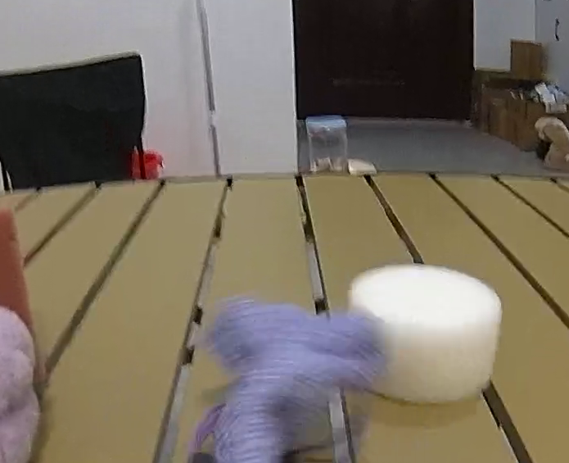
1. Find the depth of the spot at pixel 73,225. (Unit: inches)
approximately 17 inches
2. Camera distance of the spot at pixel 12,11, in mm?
approximately 1566 millimeters
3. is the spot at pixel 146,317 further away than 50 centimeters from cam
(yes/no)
no
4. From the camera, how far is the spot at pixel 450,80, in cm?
approximately 387 centimeters
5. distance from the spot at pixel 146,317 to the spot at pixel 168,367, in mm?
approximately 48 millimeters
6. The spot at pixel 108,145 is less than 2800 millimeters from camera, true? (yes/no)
yes
